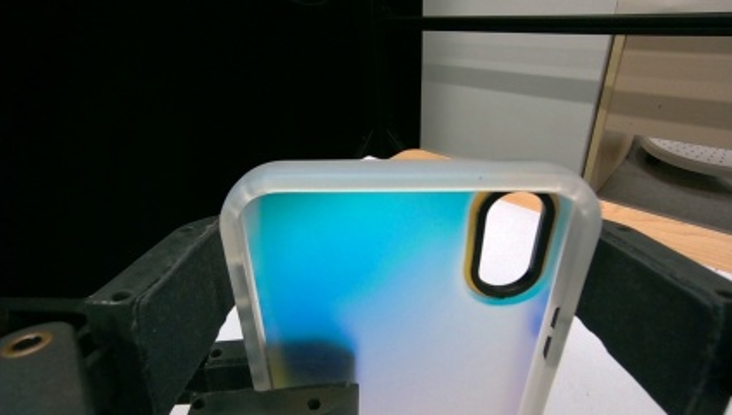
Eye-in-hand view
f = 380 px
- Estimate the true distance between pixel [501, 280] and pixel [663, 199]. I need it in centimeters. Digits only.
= 152.3
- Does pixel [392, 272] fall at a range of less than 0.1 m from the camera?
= yep
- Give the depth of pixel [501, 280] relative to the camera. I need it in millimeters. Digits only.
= 322
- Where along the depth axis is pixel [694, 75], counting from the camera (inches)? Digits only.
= 41.4
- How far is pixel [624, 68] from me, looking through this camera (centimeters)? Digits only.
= 115.7
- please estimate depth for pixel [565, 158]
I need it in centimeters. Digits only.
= 138.9
